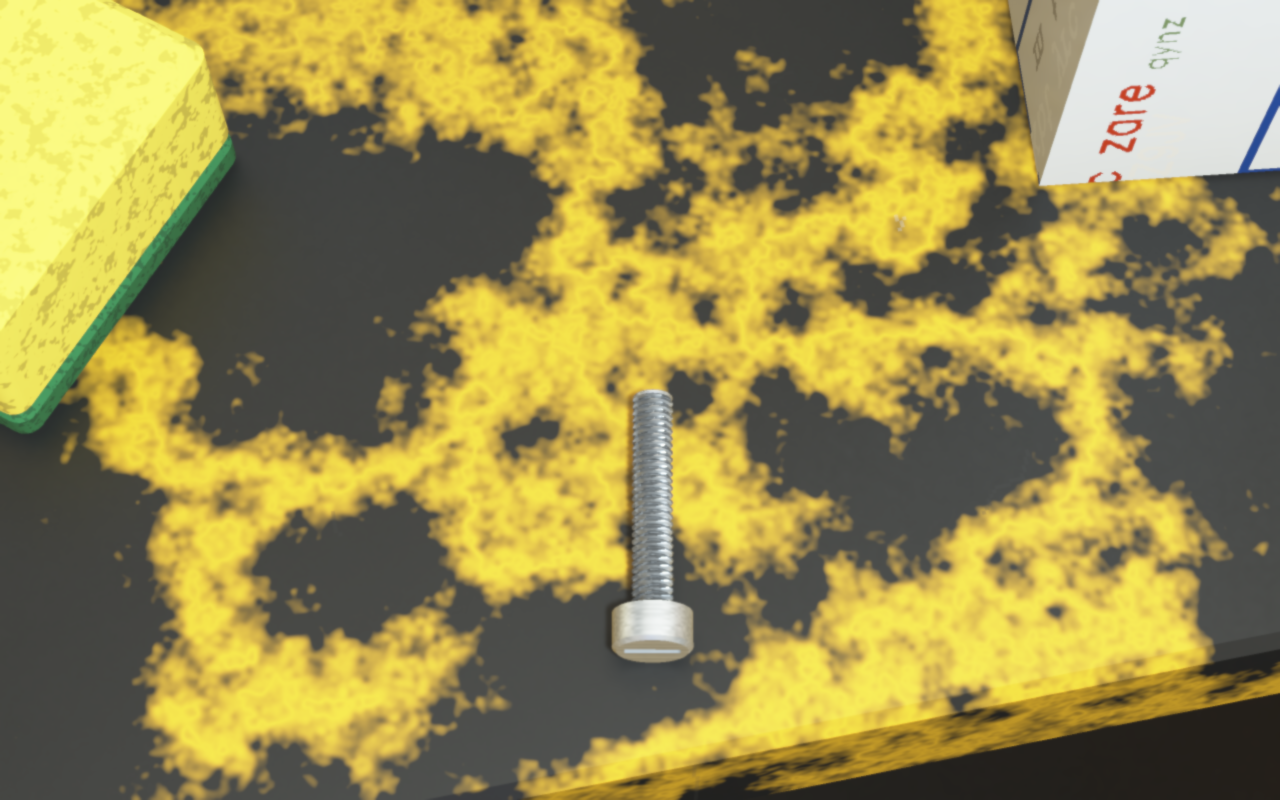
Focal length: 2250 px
Prompt: Need depth of pixel [330, 402] from the camera. Give it in cm. Digits only.
Response: 33.6

Prompt: How far off is the bolt @ [652, 604] from pixel [446, 53]? Give it in cm. Digits only.
Response: 10.3

Prompt: Would pixel [446, 53] be more than 19 cm from the camera in this shot? Write 1 for yes and 0 for no.
Response: 1

Prompt: Along the viewing direction, how far away is the bolt @ [652, 604]? Give it in cm. Digits only.
Response: 31.1

Prompt: Depth reading at pixel [219, 609]? Give it in cm. Digits only.
Response: 32.3

Prompt: How far is pixel [96, 295] from me, looking through this camera? Give it in cm. Digits only.
Response: 33.0

